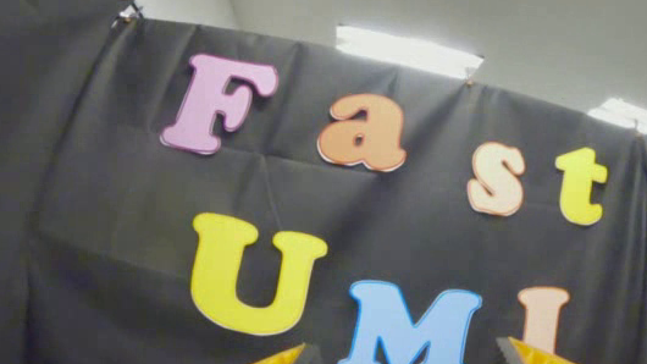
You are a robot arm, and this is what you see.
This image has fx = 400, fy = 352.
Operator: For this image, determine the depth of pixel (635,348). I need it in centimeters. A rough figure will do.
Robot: Looks like 78 cm.
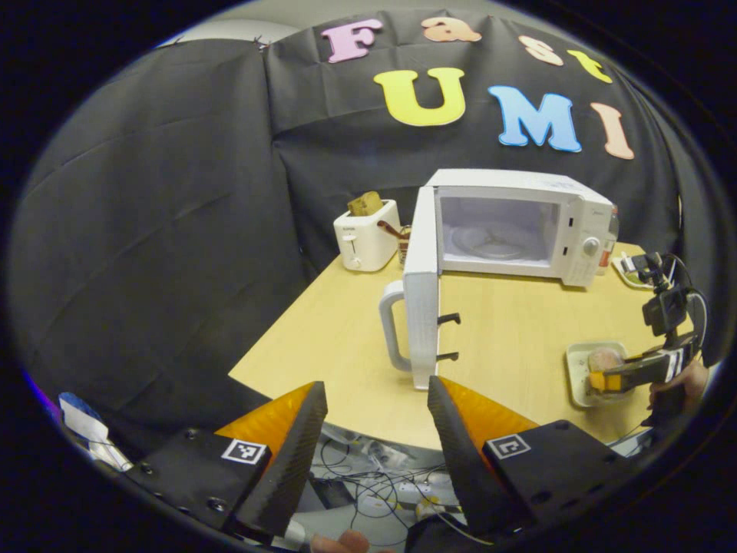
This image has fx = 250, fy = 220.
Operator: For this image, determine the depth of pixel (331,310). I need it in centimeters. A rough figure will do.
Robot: Looks like 57 cm.
